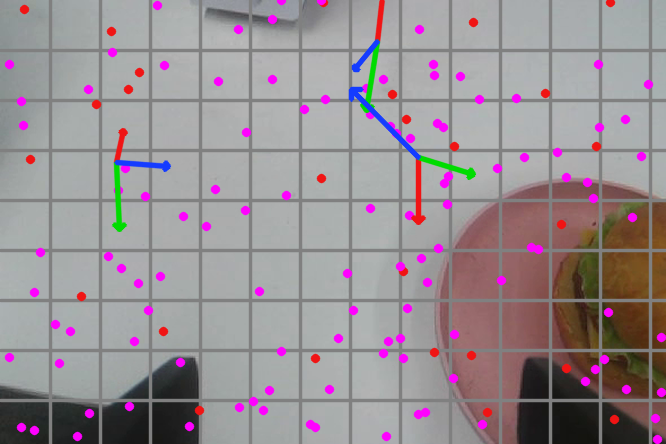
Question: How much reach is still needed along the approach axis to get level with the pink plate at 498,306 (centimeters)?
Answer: ~22.9 cm

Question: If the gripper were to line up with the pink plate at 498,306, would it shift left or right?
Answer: Right

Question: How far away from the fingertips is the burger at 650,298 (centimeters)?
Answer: ~26.3 cm

